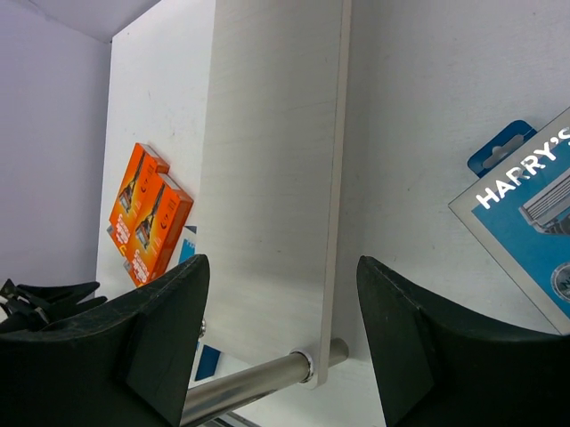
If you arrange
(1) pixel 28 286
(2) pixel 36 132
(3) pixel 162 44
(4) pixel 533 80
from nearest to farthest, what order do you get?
(4) pixel 533 80 → (1) pixel 28 286 → (3) pixel 162 44 → (2) pixel 36 132

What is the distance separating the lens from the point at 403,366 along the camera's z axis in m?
0.088

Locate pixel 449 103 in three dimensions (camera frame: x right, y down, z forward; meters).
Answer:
(0.151, -0.099, 0.317)

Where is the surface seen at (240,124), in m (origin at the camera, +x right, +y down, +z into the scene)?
(-0.050, -0.102, 0.405)

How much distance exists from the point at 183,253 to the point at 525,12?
0.467 meters

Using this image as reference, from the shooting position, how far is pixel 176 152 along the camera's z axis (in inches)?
23.82

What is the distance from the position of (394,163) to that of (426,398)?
29.8cm

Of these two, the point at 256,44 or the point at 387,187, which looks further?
the point at 256,44

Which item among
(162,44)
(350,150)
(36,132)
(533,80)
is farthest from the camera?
(36,132)

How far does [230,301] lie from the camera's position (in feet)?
1.293

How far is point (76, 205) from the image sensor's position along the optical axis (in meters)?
0.805

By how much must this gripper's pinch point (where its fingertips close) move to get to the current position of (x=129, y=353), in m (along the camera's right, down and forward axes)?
(-0.030, 0.012, -0.074)

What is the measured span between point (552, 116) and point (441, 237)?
12.5 centimetres

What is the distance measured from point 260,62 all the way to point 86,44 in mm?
655

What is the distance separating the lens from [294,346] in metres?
0.331

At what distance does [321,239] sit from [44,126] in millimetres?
735

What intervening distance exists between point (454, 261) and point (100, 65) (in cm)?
89.6

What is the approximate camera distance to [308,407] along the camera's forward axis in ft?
1.282

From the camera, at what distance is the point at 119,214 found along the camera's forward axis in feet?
2.226

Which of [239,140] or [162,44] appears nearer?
[239,140]

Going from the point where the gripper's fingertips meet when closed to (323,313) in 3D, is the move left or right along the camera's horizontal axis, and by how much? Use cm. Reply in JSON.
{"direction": "right", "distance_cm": 3.9}

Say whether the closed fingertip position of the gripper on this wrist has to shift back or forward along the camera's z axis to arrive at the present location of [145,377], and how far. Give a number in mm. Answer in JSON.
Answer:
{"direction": "back", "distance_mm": 67}

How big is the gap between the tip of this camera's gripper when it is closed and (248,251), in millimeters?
235

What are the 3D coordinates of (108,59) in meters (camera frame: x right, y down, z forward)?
(-0.432, -0.379, 0.857)

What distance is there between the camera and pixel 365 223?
36.3 cm

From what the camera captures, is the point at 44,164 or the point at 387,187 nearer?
the point at 387,187

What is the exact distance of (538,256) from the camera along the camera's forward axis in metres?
0.238
